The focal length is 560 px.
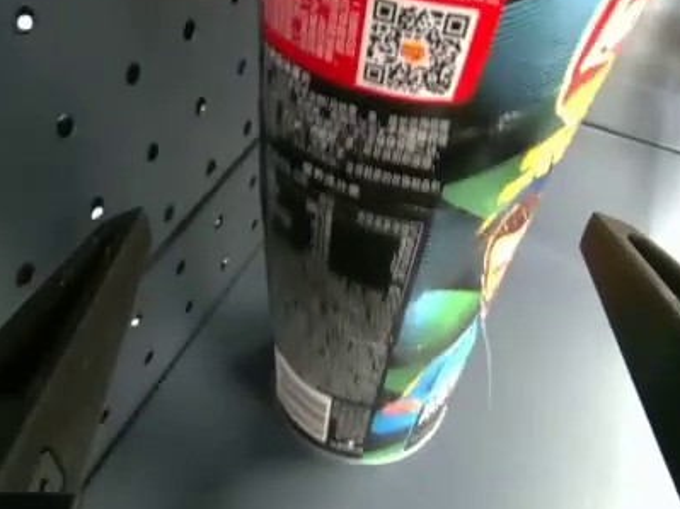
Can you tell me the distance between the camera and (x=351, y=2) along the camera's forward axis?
79mm

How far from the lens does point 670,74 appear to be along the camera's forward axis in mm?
399

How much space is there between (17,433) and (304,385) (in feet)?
0.327

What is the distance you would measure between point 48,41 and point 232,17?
0.227 feet

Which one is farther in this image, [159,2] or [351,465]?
[351,465]

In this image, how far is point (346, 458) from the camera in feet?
0.600

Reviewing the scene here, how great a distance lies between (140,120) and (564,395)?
174 mm

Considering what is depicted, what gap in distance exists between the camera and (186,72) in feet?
0.523

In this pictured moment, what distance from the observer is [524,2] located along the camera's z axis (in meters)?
0.074

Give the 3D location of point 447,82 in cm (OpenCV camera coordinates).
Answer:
(1.6, -2.5, 8.3)

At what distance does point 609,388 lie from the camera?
0.215m

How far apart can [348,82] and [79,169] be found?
0.264 ft

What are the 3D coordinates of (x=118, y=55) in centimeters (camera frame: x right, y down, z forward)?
(-5.3, -4.7, 13.2)

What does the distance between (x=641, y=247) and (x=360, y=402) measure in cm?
8.2

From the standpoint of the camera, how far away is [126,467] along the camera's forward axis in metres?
0.174

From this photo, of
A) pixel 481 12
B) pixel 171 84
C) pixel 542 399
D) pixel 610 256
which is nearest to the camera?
pixel 481 12

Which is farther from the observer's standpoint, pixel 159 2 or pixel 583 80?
pixel 159 2

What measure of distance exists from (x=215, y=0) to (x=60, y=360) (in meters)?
0.117

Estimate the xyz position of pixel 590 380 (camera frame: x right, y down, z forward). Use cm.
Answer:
(9.6, 4.8, 21.5)

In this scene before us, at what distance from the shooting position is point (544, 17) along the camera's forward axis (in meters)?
0.076

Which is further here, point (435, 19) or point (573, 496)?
point (573, 496)

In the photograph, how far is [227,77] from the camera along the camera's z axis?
7.11 inches

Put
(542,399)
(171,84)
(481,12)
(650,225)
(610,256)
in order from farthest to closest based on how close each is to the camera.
(650,225) → (542,399) → (171,84) → (610,256) → (481,12)
